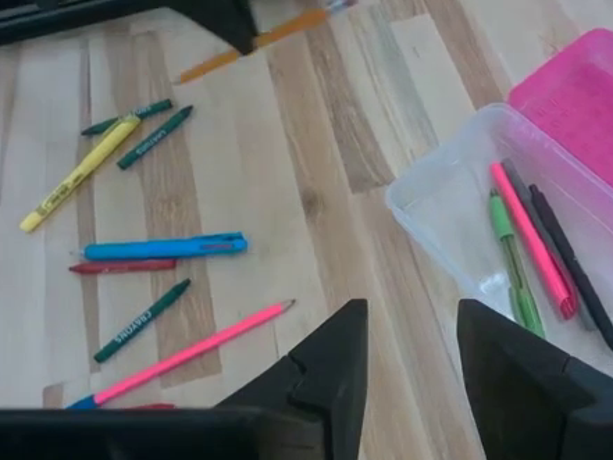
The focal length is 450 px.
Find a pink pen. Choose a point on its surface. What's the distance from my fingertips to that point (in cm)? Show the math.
Where the fingertips would meet: pixel (413, 317), depth ~ 10.9 cm
Pink pen: pixel (553, 282), depth ~ 33.2 cm
Ahead = object depth - fingertip depth = 33.2 - 10.9 = 22.3 cm
Right of the fingertips ~ 12.5 cm
Down from the fingertips ~ 1.3 cm
Distance = sqrt(ahead**2 + right**2 + down**2) = sqrt(22.3**2 + 12.5**2 + 1.3**2) = 25.6 cm
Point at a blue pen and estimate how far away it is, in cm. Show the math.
Position in the image: (228, 242)
Opposite edges: (82, 255), (246, 242)
Size in pixels = sqrt((246 - 82)**2 + (255 - 242)**2) = 165 px
Actual size ~ 13.4 cm
Depth = focal length * actual size / size in pixels = 450 * 13.4 / 165 = 36.5 cm
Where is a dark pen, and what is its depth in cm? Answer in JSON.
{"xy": [546, 216], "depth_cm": 35.5}
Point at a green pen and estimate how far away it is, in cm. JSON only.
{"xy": [139, 324], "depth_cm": 34.6}
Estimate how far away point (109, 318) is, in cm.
35.4
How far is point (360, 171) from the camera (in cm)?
39.5
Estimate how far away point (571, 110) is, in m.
0.406
